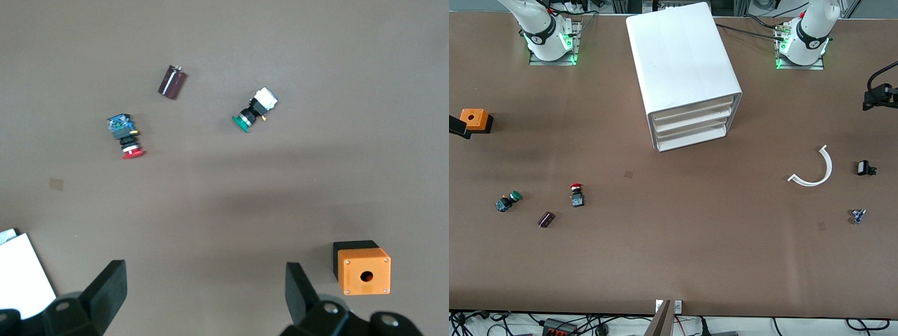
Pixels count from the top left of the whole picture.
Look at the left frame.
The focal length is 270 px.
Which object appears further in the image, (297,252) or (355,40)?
(297,252)

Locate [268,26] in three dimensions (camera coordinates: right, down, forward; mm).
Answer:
(70, -239, 452)

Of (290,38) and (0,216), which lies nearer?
(290,38)

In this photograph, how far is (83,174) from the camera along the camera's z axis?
53.6 centimetres

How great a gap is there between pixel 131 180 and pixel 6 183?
0.269 meters

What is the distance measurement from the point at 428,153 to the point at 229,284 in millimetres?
444

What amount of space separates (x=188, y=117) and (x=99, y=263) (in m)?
0.365

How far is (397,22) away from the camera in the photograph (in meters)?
0.434

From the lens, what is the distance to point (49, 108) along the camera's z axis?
1.690 feet

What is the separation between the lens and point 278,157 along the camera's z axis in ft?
1.626

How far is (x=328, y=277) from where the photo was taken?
53.4 centimetres

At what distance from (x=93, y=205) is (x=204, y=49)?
37.1cm

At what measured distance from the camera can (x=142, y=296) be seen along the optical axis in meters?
0.581

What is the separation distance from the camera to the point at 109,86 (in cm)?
49.7

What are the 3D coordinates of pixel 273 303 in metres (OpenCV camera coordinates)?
(0.097, 0.278, 0.557)

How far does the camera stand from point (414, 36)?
43.6cm

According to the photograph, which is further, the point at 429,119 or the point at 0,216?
the point at 0,216
